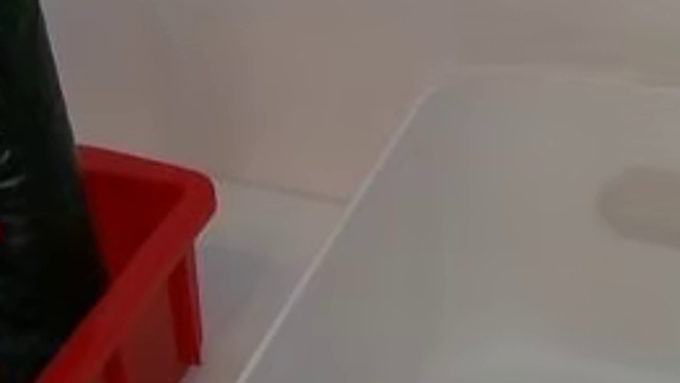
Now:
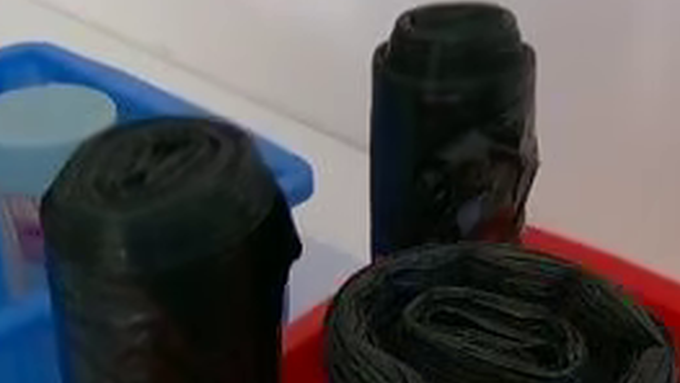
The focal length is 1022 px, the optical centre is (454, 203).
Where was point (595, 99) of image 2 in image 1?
out of view
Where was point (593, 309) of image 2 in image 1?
on the gripper
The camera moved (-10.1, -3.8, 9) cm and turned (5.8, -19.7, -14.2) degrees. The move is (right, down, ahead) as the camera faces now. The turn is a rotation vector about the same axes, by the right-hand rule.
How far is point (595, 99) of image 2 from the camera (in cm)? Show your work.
Same point in image 1: out of view, so can't triangulate
Depth by eye ≈ 42.0 cm
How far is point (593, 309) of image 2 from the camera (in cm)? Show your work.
Same point in image 1: it moves with the camera, so can't triangulate
Depth by eye ≈ 13.1 cm
